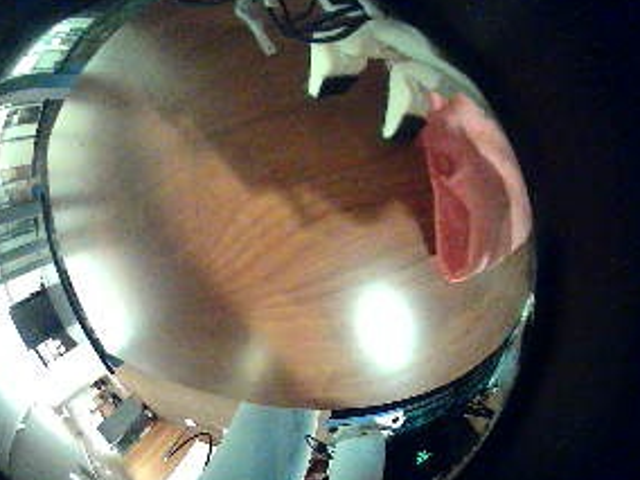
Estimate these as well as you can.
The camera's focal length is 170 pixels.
Operator: How far away from the viewer does pixel (219, 206) sit? Reply in plain English.
Robot: Estimated at 8.0cm.
Operator: Checking: how far is pixel (278, 161) from pixel (219, 206)? Reply in plain English.
Robot: Roughly 3.9cm.
Operator: Give me the depth of pixel (255, 242). Reply in plain English.
Robot: 8.5cm, roughly.
Operator: How far is pixel (109, 192) from me, looking through this camera? Reply in plain English.
Robot: It's about 6.6cm away.
Operator: Camera-to-pixel (278, 161) range? Reply in plain English.
Robot: That's 7.9cm.
